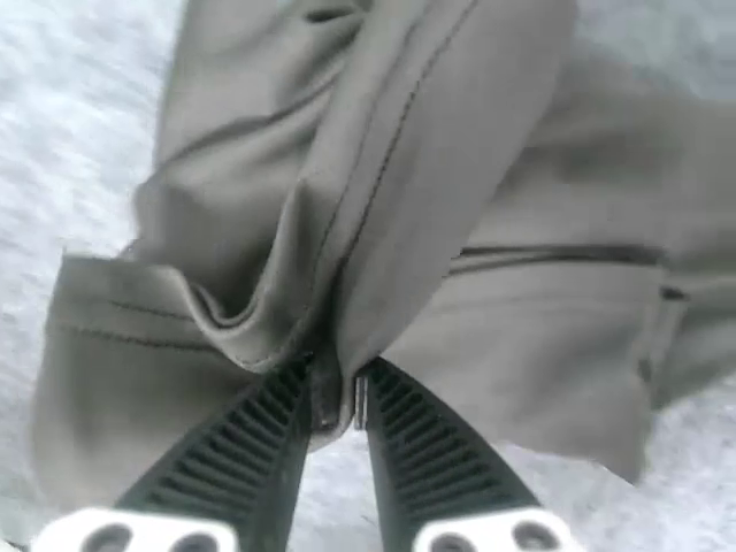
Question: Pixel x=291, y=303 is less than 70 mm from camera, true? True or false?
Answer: False

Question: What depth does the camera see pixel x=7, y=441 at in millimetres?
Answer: 226 mm

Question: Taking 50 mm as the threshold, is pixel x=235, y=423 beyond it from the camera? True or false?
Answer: True

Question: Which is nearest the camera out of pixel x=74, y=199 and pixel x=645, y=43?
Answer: Pixel x=645, y=43

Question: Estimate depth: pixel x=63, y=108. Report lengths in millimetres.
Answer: 154 mm

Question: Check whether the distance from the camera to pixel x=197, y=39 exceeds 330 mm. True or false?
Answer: False

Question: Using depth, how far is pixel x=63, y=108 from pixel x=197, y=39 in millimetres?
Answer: 51 mm

